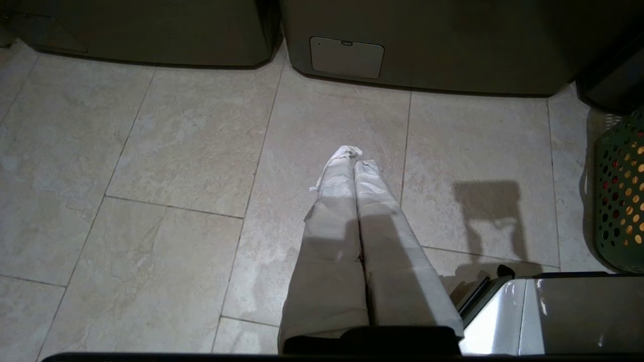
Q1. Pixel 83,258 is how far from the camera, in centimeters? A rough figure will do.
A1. That's 70 cm.

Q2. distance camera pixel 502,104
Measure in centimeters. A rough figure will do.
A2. Maybe 81 cm.

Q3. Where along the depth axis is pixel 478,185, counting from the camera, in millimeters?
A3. Depth: 744 mm.

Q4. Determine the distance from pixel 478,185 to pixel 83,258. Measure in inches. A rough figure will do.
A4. Around 35 in.

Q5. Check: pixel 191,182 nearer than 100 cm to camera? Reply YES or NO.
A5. YES

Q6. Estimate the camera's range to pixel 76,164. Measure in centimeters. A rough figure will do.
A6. Close to 77 cm.

